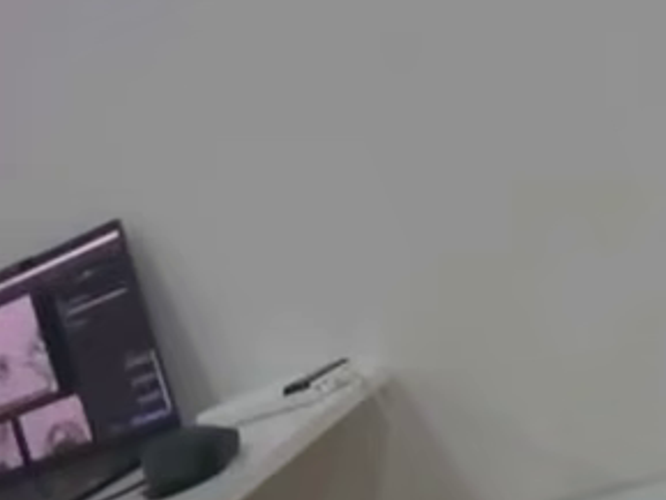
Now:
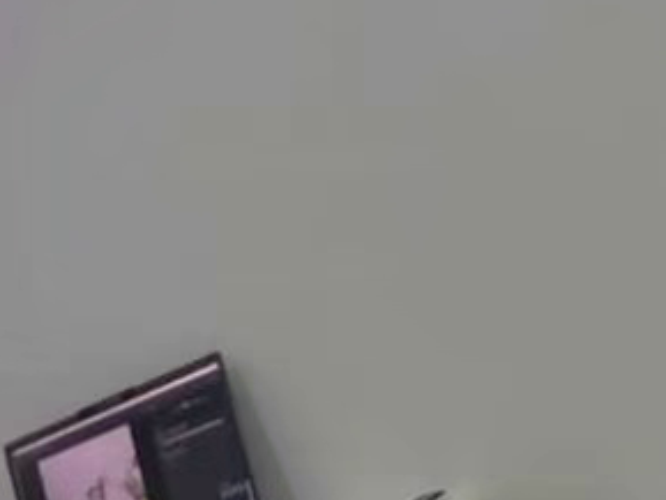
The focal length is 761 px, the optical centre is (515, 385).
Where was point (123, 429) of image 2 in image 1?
[23, 301]
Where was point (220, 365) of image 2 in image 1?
[120, 232]
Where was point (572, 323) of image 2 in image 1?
[472, 188]
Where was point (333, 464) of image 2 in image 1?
[239, 333]
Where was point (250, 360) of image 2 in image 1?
[151, 227]
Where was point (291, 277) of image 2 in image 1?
[189, 140]
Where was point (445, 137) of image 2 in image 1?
out of view
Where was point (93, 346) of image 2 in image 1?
out of view
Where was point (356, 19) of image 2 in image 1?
out of view
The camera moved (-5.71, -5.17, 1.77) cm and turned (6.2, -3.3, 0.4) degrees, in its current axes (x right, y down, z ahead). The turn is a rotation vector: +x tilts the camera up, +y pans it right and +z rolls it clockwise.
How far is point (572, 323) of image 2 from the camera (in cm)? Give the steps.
Same point in image 1: (472, 188)
Lens distortion: small
Without the rotation = (472, 188) rotated by (-6.2, 3.3, -0.4) degrees = (515, 274)
Parallax in x = 515 - 572 = -57 px
Pixels from centre = 515 - 515 = 0 px
Depth = (focal length * move right - pixels from centre * move ahead) / parallax = (761 * (-5.71) - 0 * 1.77) / (-57) = (-4345.31 - 0) / (-57) = -4345.31 / (-57) = 76.2 cm
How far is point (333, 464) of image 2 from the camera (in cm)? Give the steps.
Same point in image 1: (239, 333)
Lens distortion: small
Without the rotation = (239, 333) rotated by (-6.2, 3.3, -0.4) degrees = (288, 417)
Parallax in y = 417 - 464 = -47 px
Pixels from centre = 417 - 385 = 32 px
Depth = (focal length * move down - pixels from centre * move ahead) / parallax = (761 * (-5.17) - 32 * 1.77) / (-47) = (-3934.37 - 56.64) / (-47) = -3991.01 / (-47) = 84.9 cm
